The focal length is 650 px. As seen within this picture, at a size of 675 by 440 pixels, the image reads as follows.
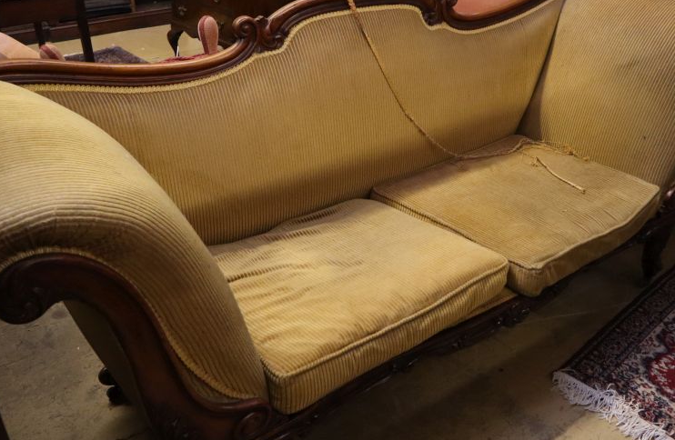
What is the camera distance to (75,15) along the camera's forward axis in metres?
3.26

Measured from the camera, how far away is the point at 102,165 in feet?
2.93

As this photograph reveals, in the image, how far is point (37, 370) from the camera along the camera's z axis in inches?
66.5

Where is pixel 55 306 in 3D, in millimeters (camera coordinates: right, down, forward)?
(-883, 272, 2005)

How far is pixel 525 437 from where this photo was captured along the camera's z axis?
152 centimetres

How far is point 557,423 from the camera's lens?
1565mm

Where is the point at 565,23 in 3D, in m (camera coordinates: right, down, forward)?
(0.73, -0.63, 2.12)

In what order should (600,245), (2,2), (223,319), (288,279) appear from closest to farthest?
(223,319) < (288,279) < (600,245) < (2,2)

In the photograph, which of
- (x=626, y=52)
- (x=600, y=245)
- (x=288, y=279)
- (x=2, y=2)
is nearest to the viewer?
(x=288, y=279)

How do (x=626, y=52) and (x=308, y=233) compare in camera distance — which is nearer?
(x=308, y=233)

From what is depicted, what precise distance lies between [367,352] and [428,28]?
3.30 feet

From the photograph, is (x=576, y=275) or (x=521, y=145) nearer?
(x=576, y=275)

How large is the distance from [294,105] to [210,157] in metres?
0.26

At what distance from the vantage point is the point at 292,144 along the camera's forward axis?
1580mm

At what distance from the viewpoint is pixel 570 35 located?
2.09 meters

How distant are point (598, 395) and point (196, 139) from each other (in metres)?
1.17

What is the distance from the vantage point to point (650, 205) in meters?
1.82

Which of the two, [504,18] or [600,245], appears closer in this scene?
[600,245]

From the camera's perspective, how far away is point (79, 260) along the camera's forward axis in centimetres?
79

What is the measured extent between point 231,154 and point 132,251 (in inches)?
26.6

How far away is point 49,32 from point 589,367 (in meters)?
3.66

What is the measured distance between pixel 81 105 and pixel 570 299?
1.52 m

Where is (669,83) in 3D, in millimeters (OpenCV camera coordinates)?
(942, -388, 1872)
